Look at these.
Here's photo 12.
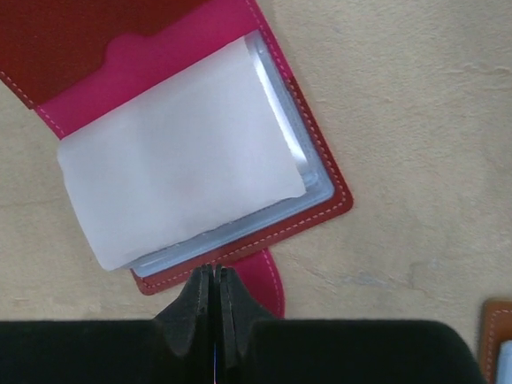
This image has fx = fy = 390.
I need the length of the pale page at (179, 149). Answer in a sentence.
Lengthwise, the pale page at (179, 149) comes in at around 9.4 centimeters.
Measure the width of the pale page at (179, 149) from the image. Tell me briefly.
Edge to edge, the pale page at (179, 149) spans 6.0 centimeters.
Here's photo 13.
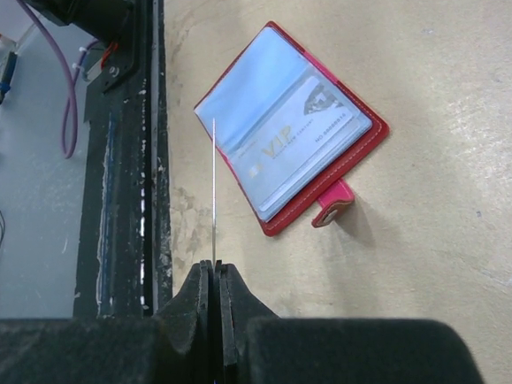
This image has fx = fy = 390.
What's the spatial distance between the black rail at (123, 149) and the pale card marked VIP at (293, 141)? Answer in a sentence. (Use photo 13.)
The direct distance between the black rail at (123, 149) and the pale card marked VIP at (293, 141) works out to 23.6 centimeters.
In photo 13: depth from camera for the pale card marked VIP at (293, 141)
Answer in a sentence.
The camera depth at the pale card marked VIP at (293, 141) is 26.3 centimeters.
